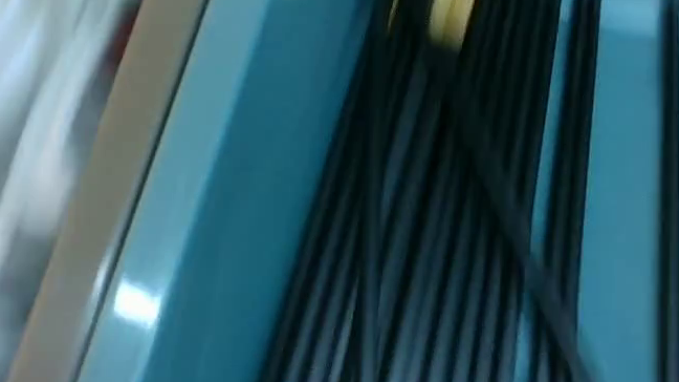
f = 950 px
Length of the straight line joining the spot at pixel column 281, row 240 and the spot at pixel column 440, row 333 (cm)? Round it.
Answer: 6cm
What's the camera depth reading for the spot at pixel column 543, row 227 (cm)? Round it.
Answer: 32cm
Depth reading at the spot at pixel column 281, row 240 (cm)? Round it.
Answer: 29cm
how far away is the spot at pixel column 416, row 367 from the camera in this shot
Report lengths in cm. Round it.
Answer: 30cm
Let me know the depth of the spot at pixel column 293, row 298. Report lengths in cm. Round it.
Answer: 30cm
